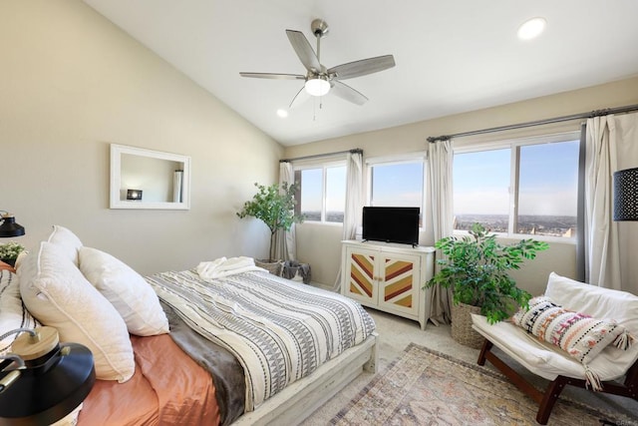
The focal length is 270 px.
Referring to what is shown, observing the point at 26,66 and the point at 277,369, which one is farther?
the point at 26,66

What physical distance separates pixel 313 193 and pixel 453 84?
2.66 meters

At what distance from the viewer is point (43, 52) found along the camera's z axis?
256cm

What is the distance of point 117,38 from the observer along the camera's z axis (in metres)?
2.97

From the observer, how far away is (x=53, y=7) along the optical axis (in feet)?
8.51

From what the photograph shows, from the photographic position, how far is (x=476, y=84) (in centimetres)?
266

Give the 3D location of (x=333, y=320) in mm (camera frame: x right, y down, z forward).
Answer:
(96, 713, 1773)

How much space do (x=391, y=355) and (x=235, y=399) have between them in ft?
5.36

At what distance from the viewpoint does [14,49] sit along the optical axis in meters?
2.43

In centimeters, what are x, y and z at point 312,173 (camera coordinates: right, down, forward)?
(-12, -71, 476)

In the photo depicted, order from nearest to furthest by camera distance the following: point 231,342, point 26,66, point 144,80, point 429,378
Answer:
point 231,342 → point 429,378 → point 26,66 → point 144,80

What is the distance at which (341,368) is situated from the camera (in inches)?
70.2

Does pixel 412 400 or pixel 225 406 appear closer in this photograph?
pixel 225 406

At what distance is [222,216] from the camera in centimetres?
406

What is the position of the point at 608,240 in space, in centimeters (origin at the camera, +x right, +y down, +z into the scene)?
(243, 23, 224)

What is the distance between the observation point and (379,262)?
10.8 feet

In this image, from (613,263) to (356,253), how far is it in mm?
2351

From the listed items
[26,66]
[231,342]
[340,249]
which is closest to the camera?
[231,342]

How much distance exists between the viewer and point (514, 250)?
2432mm

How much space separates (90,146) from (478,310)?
4.29m

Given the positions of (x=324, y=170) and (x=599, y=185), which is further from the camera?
(x=324, y=170)

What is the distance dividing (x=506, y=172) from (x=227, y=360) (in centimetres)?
324

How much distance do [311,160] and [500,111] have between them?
268 centimetres
